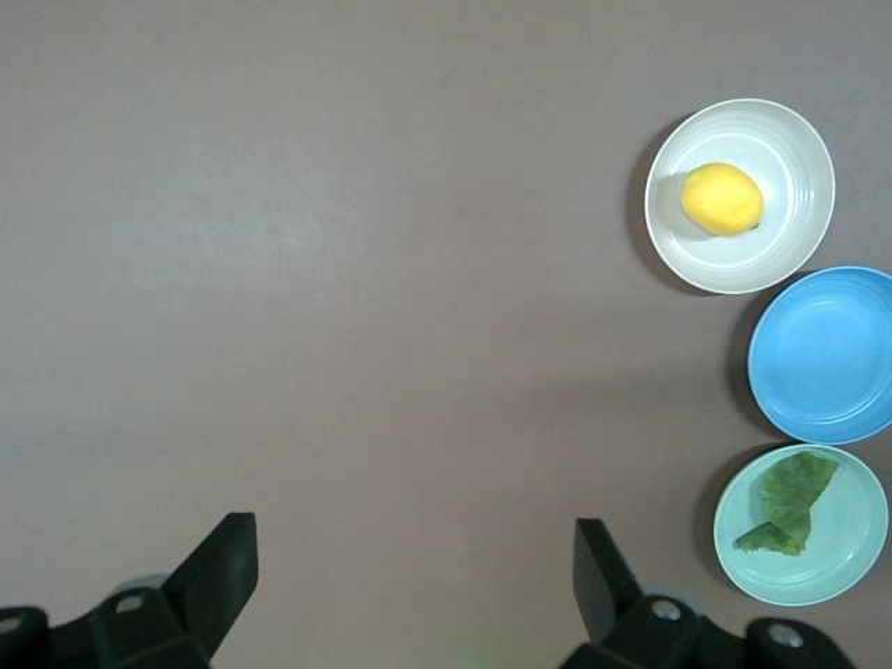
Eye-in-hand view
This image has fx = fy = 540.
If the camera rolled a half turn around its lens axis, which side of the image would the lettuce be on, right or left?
left
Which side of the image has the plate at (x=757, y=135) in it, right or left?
right
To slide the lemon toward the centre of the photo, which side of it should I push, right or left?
right
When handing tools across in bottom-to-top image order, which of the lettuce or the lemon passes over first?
the lettuce
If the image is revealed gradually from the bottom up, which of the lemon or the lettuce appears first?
the lettuce
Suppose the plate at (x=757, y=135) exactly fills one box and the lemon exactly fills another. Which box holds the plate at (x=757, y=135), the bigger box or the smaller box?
the bigger box
